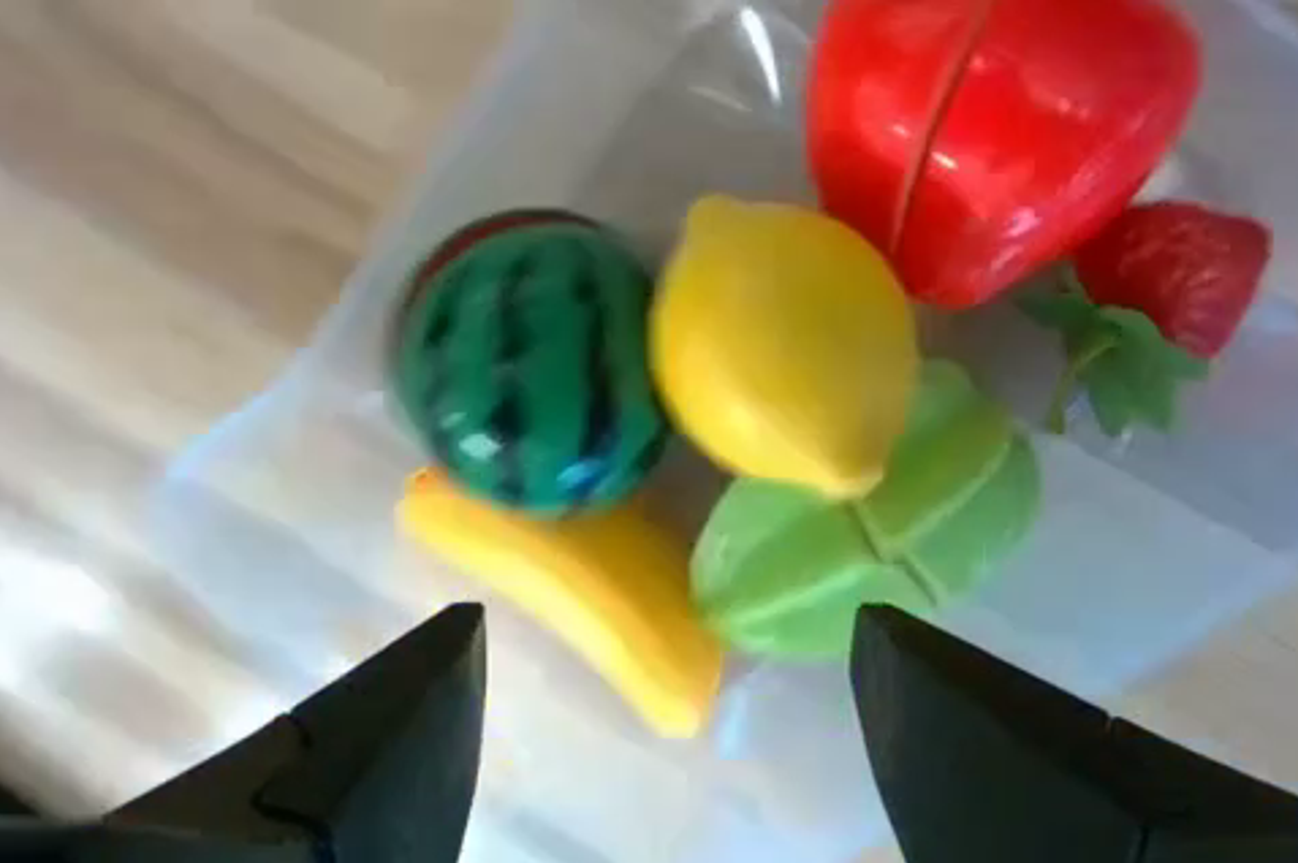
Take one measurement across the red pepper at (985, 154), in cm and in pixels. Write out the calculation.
Actual size ≈ 5.2 cm
Endpoints: (807, 154), (1163, 154)
Size in pixels = 1163 - 807 = 356 px
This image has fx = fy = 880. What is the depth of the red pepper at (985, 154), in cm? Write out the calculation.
Distance from the camera = focal length * actual size / size in pixels = 880 * 5.2 / 356 = 12.9 cm
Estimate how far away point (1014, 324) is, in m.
0.187
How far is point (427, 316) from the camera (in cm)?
16.8
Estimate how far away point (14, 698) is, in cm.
34.4
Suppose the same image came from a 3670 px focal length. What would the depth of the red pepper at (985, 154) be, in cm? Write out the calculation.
Distance from the camera = focal length * actual size / size in pixels = 3670 * 5.2 / 356 = 53.6 cm
